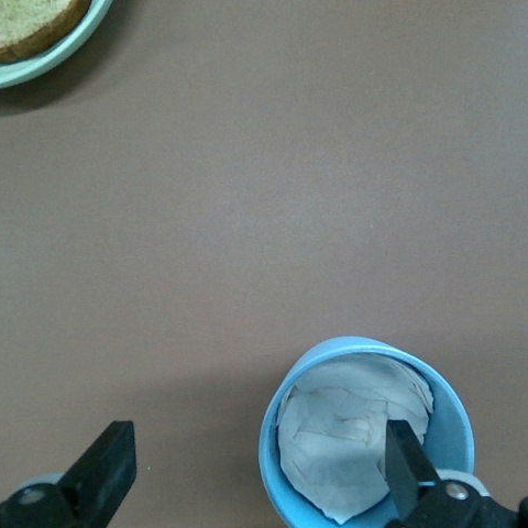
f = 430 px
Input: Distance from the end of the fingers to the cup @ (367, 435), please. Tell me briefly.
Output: Looks like 1.9 inches.
